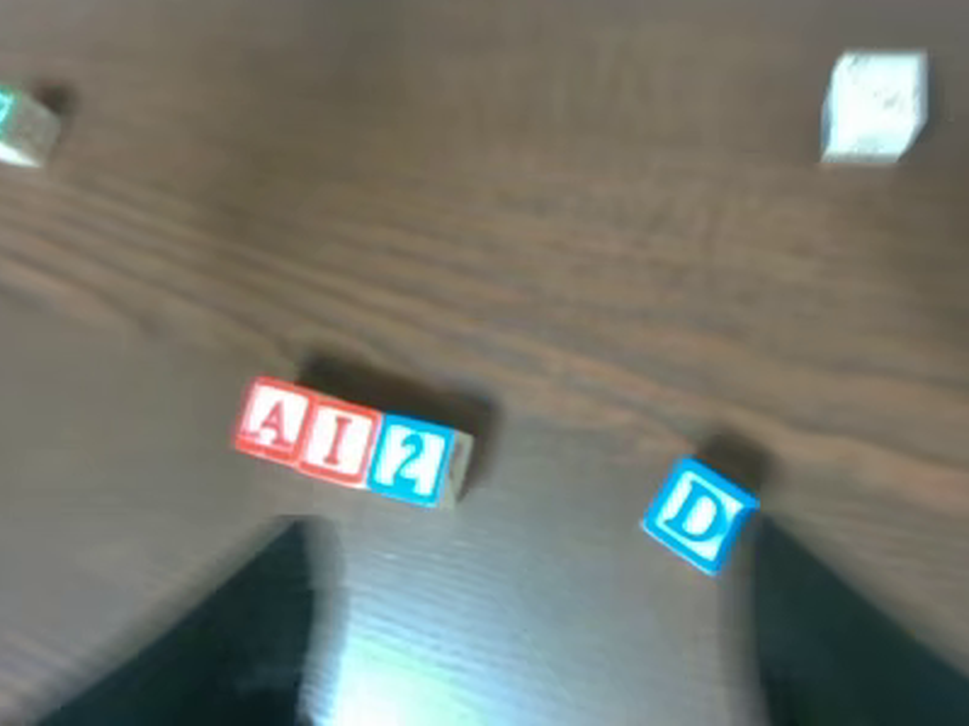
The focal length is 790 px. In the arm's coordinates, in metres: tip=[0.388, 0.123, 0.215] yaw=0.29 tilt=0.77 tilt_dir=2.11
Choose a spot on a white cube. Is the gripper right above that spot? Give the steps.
White cube: pixel (875, 105)
Spot straight below the gripper: (654, 552)
Error right in the picture ≈ 0.093 m
Error up in the picture ≈ 0.163 m
Picture right, in the arm's axes = (cos(yaw), sin(yaw)) = (cos(0.29), sin(0.29)) = (0.958, 0.286)
Picture up, in the arm's axes = (-sin(yaw), cos(yaw)) = (-0.286, 0.958)
Move = error right × picture right + error up × picture up = 0.093 × (0.958, 0.286) + 0.163 × (-0.286, 0.958) = (0.042, 0.183) m
New position = tip + move = (0.388, 0.123) + (0.042, 0.183) = (0.430, 0.306) m
Distance to move = √(0.042² + 0.183²) = 0.188 m
Lined up (within 0.02 m)? 0.188 ≥ 0.02, so no
